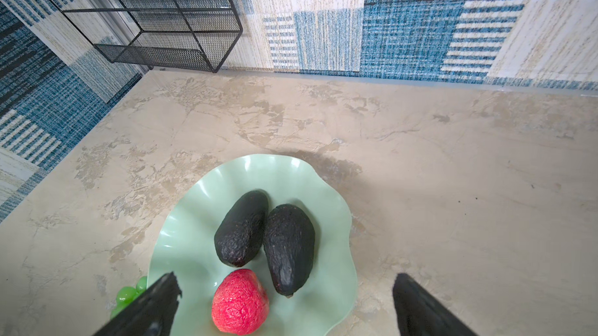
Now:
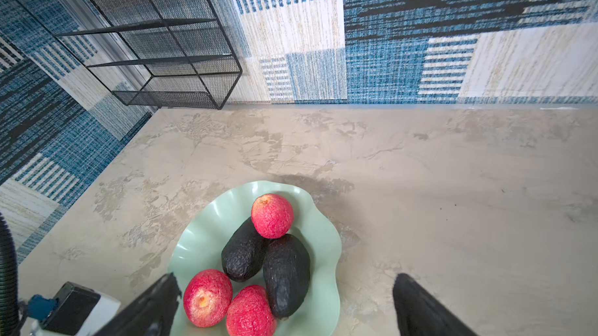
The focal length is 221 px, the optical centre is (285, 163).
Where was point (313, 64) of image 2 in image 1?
[325, 26]
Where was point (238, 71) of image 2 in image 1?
[238, 30]
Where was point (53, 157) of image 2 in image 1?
[29, 115]
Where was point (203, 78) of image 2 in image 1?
[198, 37]
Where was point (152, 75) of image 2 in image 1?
[141, 30]
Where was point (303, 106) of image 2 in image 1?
[309, 77]
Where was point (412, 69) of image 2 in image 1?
[438, 40]
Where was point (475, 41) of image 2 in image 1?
[521, 8]
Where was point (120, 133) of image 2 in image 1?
[106, 94]
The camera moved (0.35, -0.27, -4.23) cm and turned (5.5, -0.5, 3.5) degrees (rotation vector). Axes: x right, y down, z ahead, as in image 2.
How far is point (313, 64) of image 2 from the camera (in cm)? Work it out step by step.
In image 1: (325, 26)
Lens distortion: small, but non-square pixels can throw off triangulation
Depth by eye ≈ 48.5 cm
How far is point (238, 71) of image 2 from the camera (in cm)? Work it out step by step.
In image 1: (238, 30)
Lens distortion: small, but non-square pixels can throw off triangulation
Depth by eye ≈ 52.8 cm
